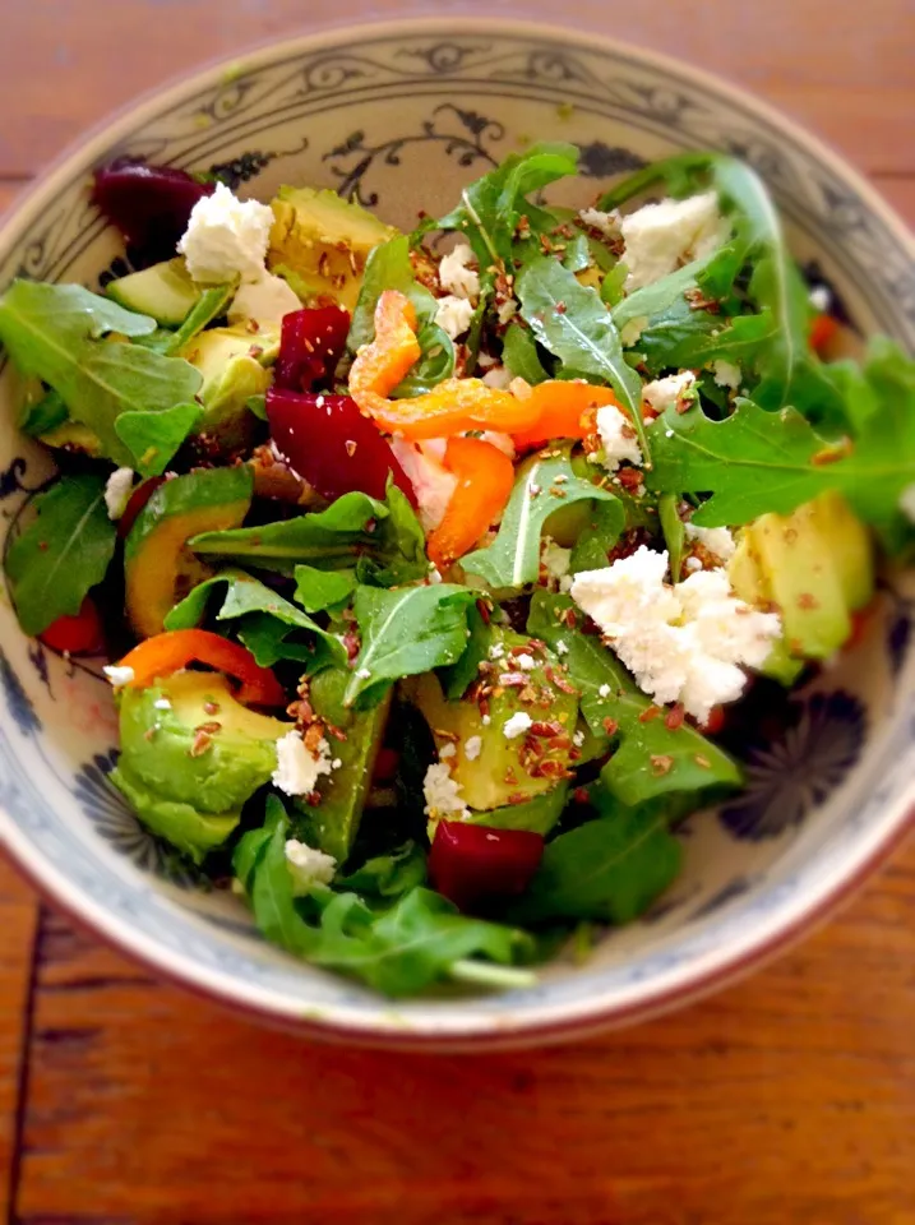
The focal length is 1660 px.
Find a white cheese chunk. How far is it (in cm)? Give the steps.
Pixel: (676, 631)
Endpoints: (577, 574), (758, 666)
Size in the image = sqrt((758 - 577)^2 + (666 - 574)^2) = 203 px
Real size: about 4.3 cm
Distance = focal length * real size / size in the image = 1660 * 4.3 / 203 = 35.2 cm
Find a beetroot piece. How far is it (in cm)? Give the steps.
Pixel: (332, 444)
Endpoints: (268, 396), (414, 503)
Size in the image = sqrt((414 - 268)^2 + (503 - 396)^2) = 181 px
Real size: about 4.1 cm
Distance = focal length * real size / size in the image = 1660 * 4.1 / 181 = 37.6 cm
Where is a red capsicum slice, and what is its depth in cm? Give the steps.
Pixel: (203, 652)
Endpoints: (128, 651), (281, 685)
Size in the image = sqrt((281 - 128)^2 + (685 - 651)^2) = 157 px
Real size: about 3.5 cm
Distance = focal length * real size / size in the image = 1660 * 3.5 / 157 = 37.0 cm
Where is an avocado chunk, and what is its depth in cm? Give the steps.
Pixel: (351, 770)
Endpoints: (333, 856), (349, 673)
Size in the image = sqrt((349 - 333)^2 + (856 - 673)^2) = 184 px
Real size: about 4.0 cm
Distance = focal length * real size / size in the image = 1660 * 4.0 / 184 = 36.1 cm
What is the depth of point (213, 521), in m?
0.378
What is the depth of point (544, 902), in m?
0.355
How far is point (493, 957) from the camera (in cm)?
33.0
